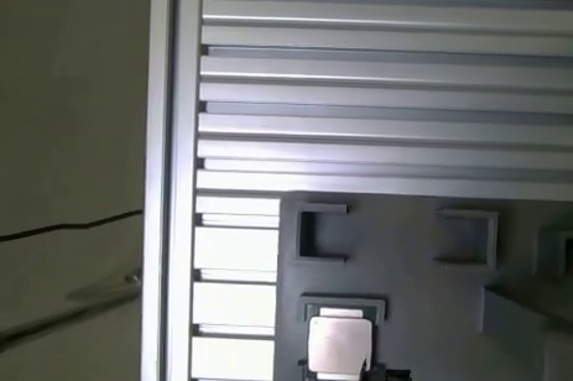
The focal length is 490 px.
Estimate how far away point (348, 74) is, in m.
0.34
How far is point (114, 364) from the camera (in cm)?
119.0
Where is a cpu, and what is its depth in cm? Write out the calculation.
Position in the image: (338, 344)
Edges: (307, 347), (372, 351)
Size in pixels = sqrt((372 - 307)^2 + (351 - 347)^2) = 65 px
Real size ≈ 4.4 cm
Distance = focal length * real size / size in pixels = 490 * 4.4 / 65 = 33.2 cm
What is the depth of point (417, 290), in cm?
33.9
